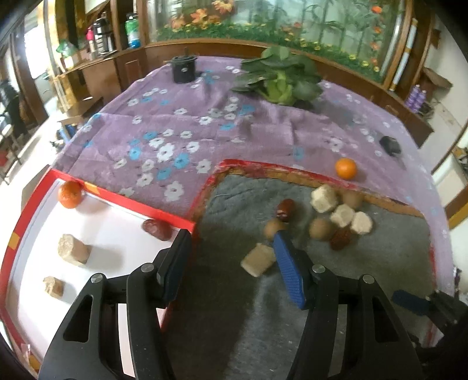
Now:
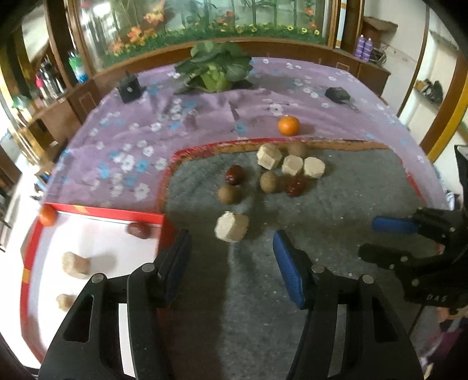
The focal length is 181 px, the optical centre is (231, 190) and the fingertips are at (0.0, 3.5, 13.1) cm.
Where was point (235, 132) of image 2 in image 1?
[291, 157]
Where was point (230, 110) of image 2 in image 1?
[290, 129]
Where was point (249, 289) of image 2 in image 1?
[267, 335]
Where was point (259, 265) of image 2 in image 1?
[283, 313]
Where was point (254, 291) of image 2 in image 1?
[272, 338]
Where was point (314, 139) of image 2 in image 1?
[366, 190]
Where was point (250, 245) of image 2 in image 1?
[281, 291]
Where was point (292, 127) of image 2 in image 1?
[350, 172]
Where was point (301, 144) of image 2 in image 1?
[355, 194]
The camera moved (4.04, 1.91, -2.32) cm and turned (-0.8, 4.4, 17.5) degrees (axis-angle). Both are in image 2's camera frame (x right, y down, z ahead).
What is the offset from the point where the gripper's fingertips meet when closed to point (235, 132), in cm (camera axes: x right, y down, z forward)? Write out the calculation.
Match in image 1: (291, 157)
Lens distortion: too large to triangulate
Depth by eye ≈ 25.5 cm
Right of the camera ≈ 0.4 cm
Down from the camera ≈ -8.6 cm
From the fingertips = (right, down, depth) − fingertips = (0.4, -8.6, 25.5) − (0.0, 3.5, 13.1) = (0.4, -12.1, 12.4) cm
Is that point where the fingertips would close? no
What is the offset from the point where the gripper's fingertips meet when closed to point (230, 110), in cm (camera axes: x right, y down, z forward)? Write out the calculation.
Match in image 1: (290, 129)
Lens distortion: too large to triangulate
Depth by eye ≈ 28.6 cm
Right of the camera ≈ -0.3 cm
Down from the camera ≈ -13.8 cm
From the fingertips = (right, down, depth) − fingertips = (-0.3, -13.8, 28.6) − (0.0, 3.5, 13.1) = (-0.3, -17.3, 15.5) cm
Is that point where the fingertips would close? no
